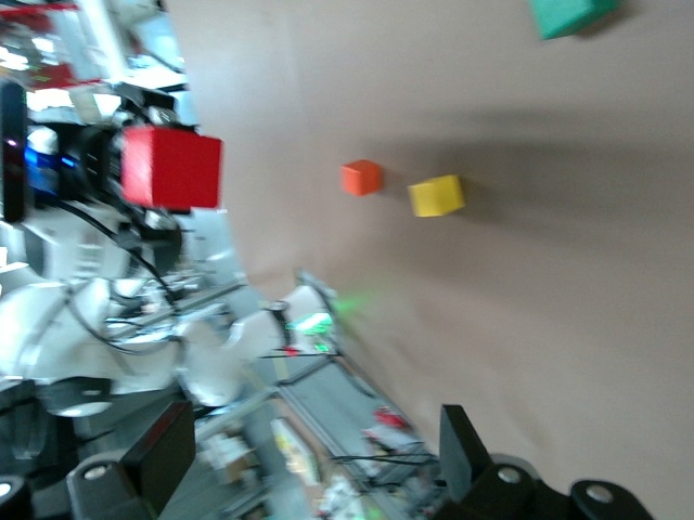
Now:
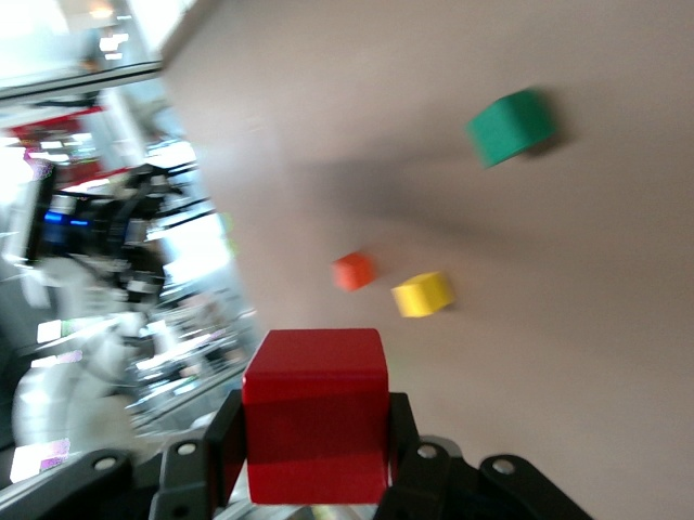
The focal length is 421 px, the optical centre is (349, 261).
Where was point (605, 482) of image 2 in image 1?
[591, 380]
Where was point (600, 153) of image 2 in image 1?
[666, 28]
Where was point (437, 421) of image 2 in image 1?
[424, 337]
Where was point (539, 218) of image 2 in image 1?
[581, 107]
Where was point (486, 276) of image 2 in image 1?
[509, 175]
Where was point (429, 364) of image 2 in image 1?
[427, 276]
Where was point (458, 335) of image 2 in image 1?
[465, 242]
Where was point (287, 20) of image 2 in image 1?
out of view
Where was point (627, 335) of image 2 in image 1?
[648, 226]
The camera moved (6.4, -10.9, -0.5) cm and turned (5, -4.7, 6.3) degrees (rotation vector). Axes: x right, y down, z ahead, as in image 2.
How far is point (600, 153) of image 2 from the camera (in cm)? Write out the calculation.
Same point in image 1: (666, 28)
Lens distortion: small
With the camera's turn undone = (666, 28) rotated by (-5, 4.7, -6.3) degrees = (680, 26)
Parallax in y = 26 - 153 = -127 px
Pixels from centre = 26 - 261 = -235 px
Depth = (focal length · move down - pixels from centre · move ahead) / parallax = (421 · (-10.9) - (-235) · (-0.5)) / (-127) = (-4588.9 - 117.5) / (-127) = -4706.4 / (-127) = 37.1 cm
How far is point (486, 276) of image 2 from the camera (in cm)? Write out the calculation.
Same point in image 1: (509, 175)
Lens distortion: small
With the camera's turn undone = (509, 175) rotated by (-5, 4.7, -6.3) degrees = (538, 191)
Parallax in y = 191 - 276 = -85 px
Pixels from centre = 191 - 261 = -70 px
Depth = (focal length · move down - pixels from centre · move ahead) / parallax = (421 · (-10.9) - (-70) · (-0.5)) / (-85) = (-4588.9 - 35) / (-85) = -4623.9 / (-85) = 54.4 cm
